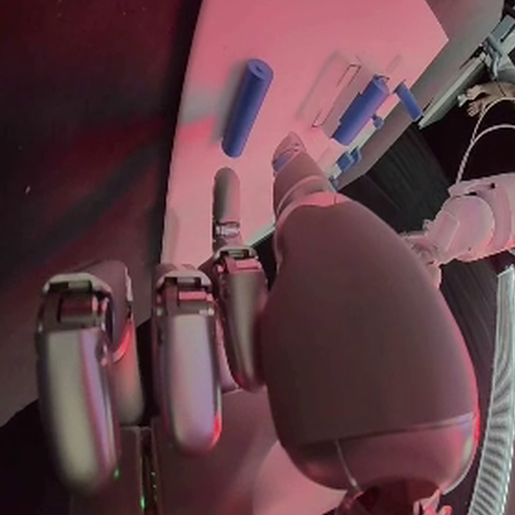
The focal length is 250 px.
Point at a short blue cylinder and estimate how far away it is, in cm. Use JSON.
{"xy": [255, 83], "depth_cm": 11.0}
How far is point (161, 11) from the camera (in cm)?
7.1
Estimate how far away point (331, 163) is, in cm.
35.5
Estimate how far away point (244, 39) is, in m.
0.10
